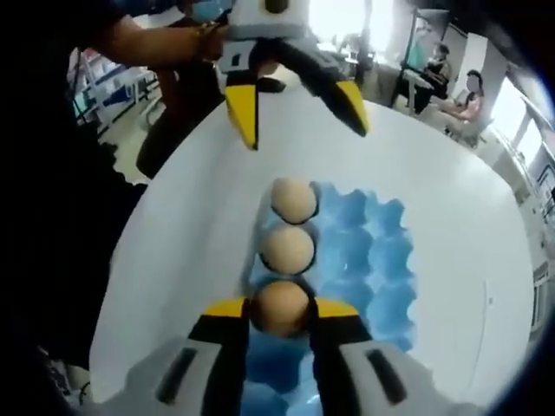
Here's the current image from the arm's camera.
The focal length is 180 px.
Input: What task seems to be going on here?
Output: Eggs seem to be getting placed into or taken out of a carton with a gripper.
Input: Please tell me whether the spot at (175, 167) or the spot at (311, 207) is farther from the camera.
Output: The spot at (175, 167).
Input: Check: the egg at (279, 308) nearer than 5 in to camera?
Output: Yes.
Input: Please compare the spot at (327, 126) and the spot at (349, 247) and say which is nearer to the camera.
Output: The spot at (349, 247).
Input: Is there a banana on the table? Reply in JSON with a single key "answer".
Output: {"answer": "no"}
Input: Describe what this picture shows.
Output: A wide-angle view shows yellow-tipped gripper fingers around an egg in a blue carton on a white table, with another gripper across from it and people in the room behind.
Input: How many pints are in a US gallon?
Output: There are 8 pints in a US gallon.
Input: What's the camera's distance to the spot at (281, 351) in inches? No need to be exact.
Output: 4 in.
